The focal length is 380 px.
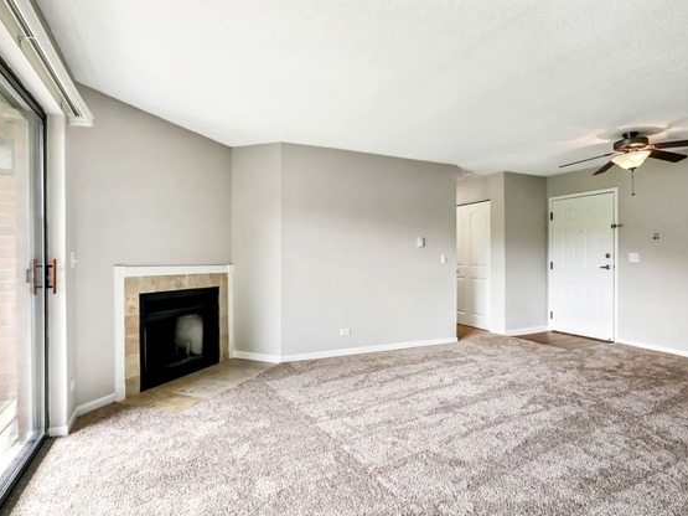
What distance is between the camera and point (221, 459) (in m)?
2.19

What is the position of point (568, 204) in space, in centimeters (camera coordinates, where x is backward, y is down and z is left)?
(-560, -80, -334)

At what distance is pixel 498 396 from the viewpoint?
3.10 meters

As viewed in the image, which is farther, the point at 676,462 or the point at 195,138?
the point at 195,138

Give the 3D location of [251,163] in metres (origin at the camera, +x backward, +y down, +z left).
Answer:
(-4.33, -1.06, 1.04)

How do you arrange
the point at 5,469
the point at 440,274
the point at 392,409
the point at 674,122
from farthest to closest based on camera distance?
the point at 440,274
the point at 674,122
the point at 392,409
the point at 5,469

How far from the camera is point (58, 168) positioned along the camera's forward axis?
252 cm

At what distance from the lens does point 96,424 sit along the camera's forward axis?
2.67 m

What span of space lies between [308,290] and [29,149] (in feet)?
8.72

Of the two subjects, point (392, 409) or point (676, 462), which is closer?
point (676, 462)

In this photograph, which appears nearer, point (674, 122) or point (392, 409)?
point (392, 409)

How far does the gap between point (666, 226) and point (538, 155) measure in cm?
174

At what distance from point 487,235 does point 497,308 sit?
1.12m

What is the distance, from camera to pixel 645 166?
185 inches

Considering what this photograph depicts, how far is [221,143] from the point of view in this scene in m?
4.24

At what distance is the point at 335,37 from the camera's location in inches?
86.1

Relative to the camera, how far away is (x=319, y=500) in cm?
181

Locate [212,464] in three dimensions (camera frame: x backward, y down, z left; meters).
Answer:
(-2.14, 1.14, 0.72)

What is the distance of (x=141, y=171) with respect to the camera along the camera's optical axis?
330cm

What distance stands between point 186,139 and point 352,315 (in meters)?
2.56

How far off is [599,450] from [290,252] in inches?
124

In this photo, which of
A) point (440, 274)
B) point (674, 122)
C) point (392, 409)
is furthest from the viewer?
point (440, 274)

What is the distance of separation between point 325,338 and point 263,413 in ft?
5.35
